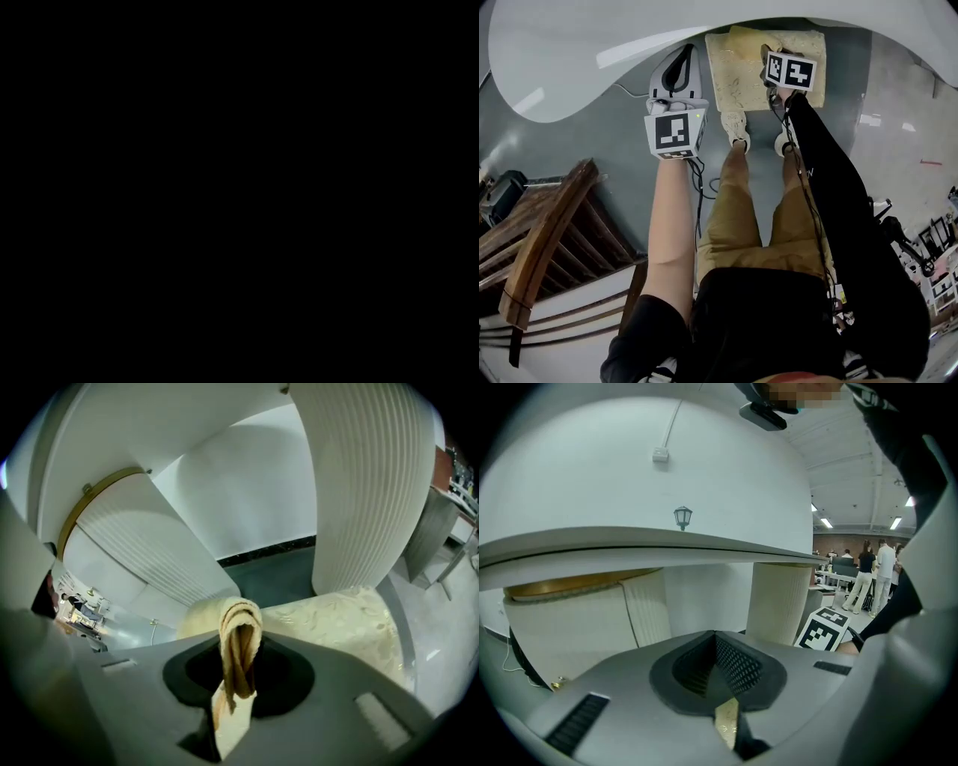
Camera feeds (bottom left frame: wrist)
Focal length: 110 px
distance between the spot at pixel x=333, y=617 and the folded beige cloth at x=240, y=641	11cm.
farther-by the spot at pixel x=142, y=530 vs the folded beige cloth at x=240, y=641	11cm.
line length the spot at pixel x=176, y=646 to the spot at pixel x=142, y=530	27cm.
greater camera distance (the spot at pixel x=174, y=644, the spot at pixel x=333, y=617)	The spot at pixel x=333, y=617.
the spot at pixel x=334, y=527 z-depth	21cm.
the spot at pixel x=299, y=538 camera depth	64cm.
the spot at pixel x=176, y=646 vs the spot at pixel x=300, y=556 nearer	The spot at pixel x=176, y=646.
